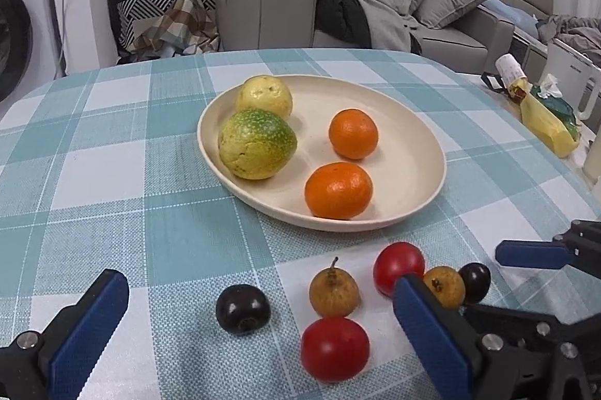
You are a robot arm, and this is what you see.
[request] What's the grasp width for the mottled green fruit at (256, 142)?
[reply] 4.6 cm
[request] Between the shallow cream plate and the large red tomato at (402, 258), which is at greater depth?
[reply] The shallow cream plate
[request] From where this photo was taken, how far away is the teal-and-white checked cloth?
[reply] 22.6 cm
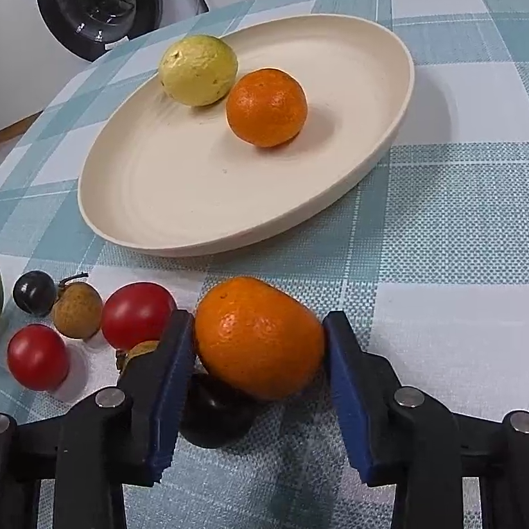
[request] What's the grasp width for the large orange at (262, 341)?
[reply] 3.8 cm
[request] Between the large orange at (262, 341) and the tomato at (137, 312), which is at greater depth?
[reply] The tomato
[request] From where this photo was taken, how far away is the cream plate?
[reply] 21.8 cm
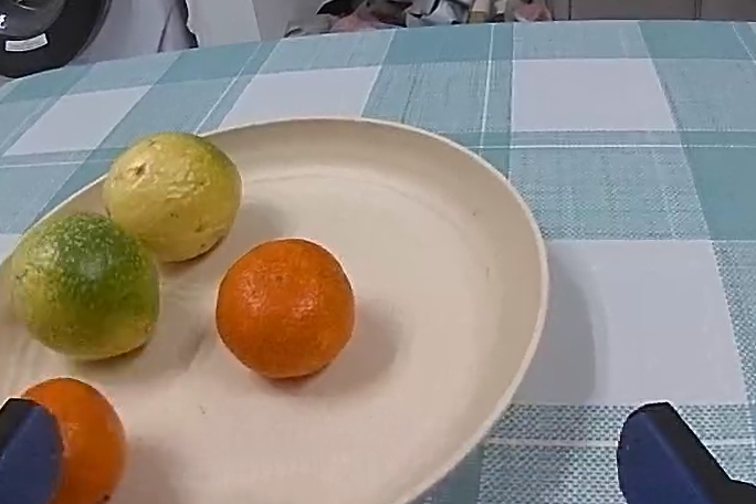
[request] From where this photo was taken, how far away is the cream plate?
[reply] 17.5 cm
